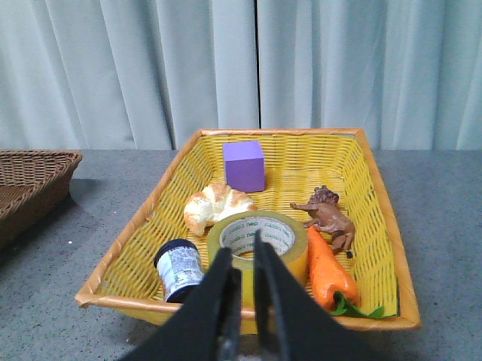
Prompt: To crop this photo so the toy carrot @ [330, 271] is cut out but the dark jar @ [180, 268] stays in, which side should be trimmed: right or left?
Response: Right.

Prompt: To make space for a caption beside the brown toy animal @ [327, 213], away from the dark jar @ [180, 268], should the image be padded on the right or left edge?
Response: Right.

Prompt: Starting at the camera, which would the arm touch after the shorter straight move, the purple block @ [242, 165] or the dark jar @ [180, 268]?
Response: The dark jar.

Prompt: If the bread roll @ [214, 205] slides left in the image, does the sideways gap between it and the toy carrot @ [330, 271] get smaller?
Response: No.

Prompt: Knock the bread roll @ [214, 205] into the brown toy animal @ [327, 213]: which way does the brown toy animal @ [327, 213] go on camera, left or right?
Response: Right.

